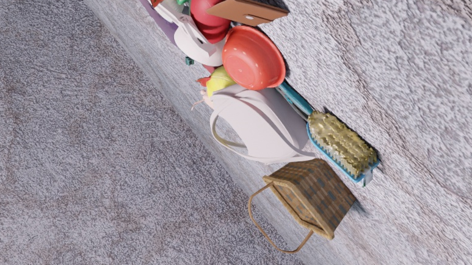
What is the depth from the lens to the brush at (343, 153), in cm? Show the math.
Opposite edges: (307, 117), (372, 173)
Actual size across the view ≈ 14.1 cm
Size in the image = √((372 - 307)² + (173 - 117)²) = 86 px
Focal length ≈ 560 px
Depth = focal length · actual size / size in the image = 560 · 14.1 / 86 = 91.8 cm
